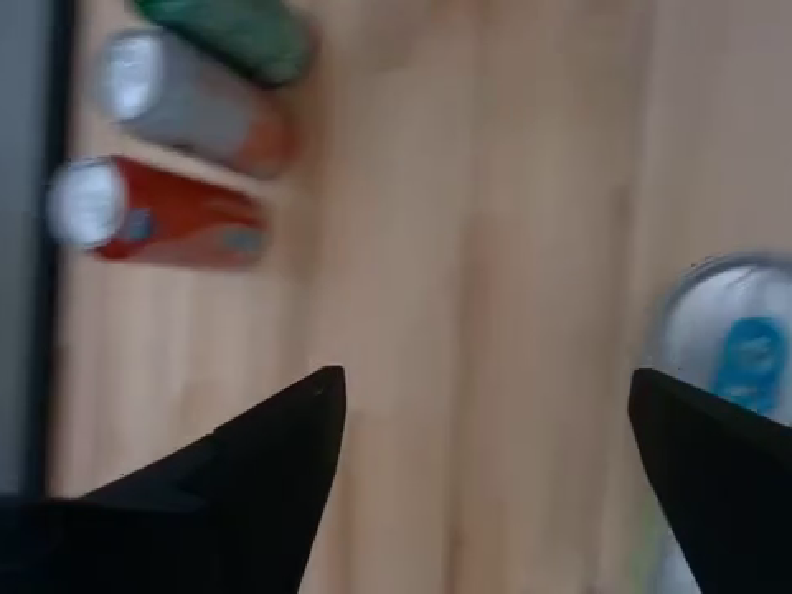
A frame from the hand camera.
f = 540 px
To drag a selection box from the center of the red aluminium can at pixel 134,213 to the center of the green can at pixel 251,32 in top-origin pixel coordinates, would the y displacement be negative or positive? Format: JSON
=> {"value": "negative"}
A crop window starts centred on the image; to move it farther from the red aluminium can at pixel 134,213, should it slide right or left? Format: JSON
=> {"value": "right"}
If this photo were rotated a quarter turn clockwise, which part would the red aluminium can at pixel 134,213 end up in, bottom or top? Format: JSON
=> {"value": "top"}
